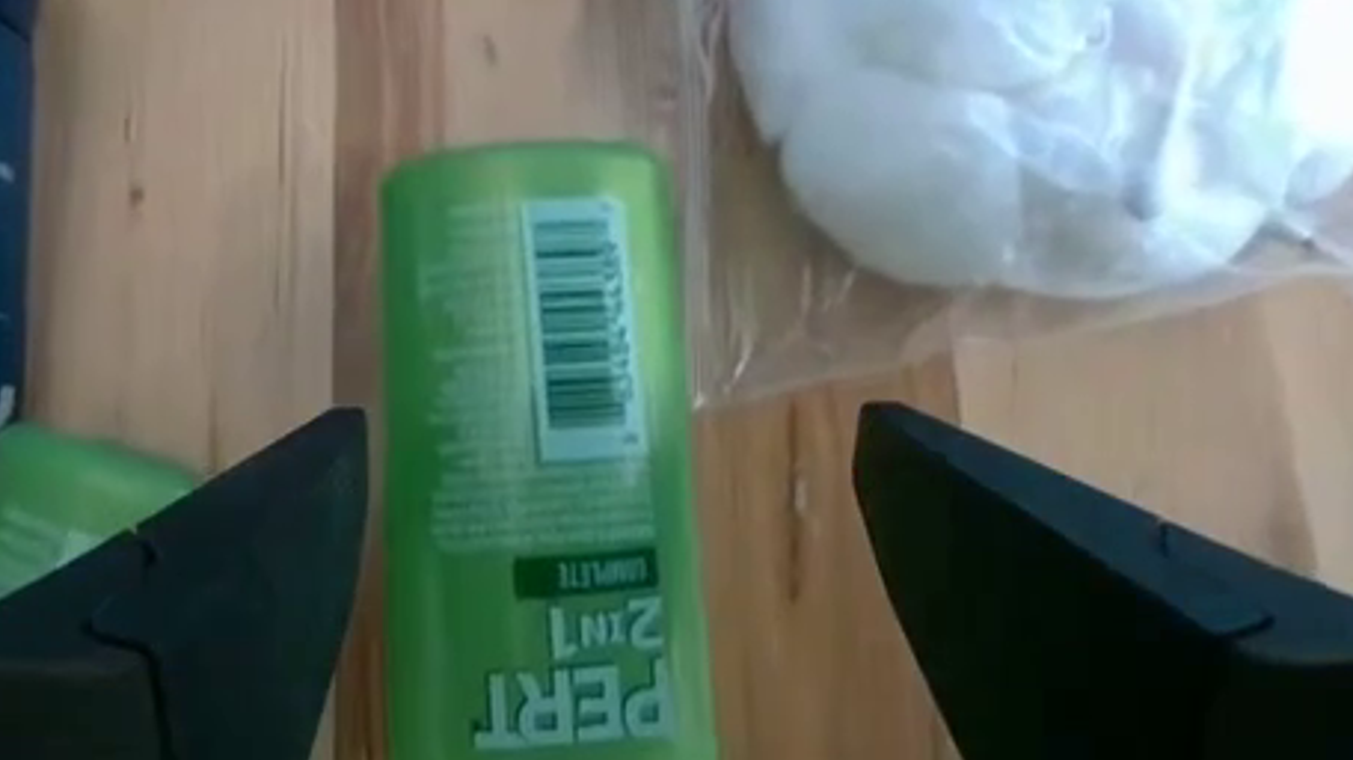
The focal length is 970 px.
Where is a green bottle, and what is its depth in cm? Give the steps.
Location: (550, 648)
Opposite edges: (388, 481), (690, 472)
Size in pixels = sqrt((690 - 388)**2 + (481 - 472)**2) = 302 px
Physical size ~ 3.5 cm
Depth = focal length * physical size / size in pixels = 970 * 3.5 / 302 = 11.2 cm
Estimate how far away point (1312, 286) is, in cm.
13.4
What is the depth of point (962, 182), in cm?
11.7
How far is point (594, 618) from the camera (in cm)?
10.3
